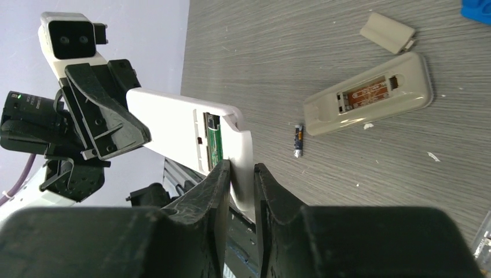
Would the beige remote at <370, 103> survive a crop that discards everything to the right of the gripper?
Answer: no
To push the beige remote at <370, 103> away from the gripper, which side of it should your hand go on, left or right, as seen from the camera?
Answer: left
